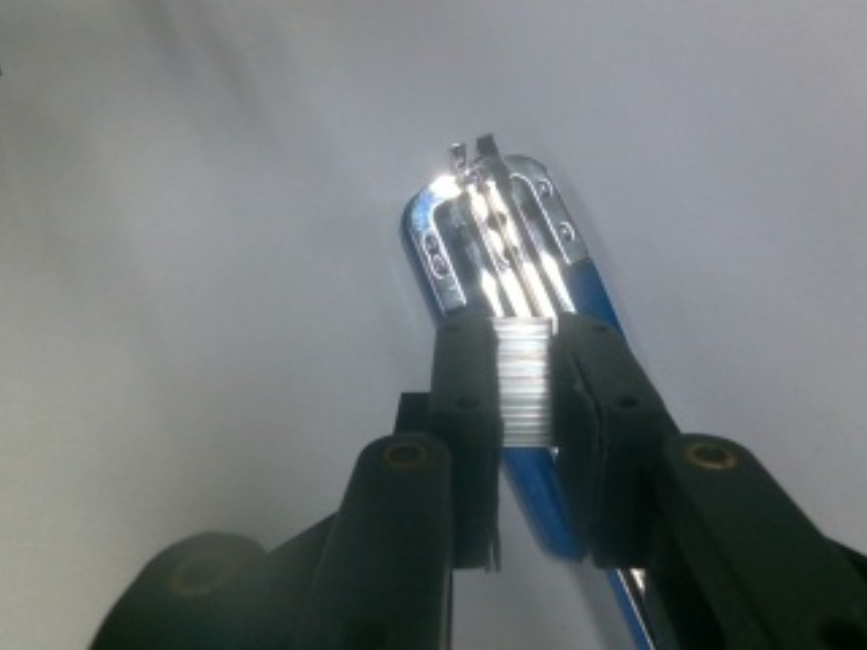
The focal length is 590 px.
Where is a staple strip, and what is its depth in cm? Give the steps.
Pixel: (524, 377)
Edge pixels: (522, 318), (522, 445)
Size in the image = 445 - 318 = 127 px
True size ~ 2.2 cm
Distance from the camera = focal length * true size / size in the image = 590 * 2.2 / 127 = 10.2 cm
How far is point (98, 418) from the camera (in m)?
0.20
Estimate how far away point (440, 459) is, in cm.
6.8
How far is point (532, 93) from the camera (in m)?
0.23
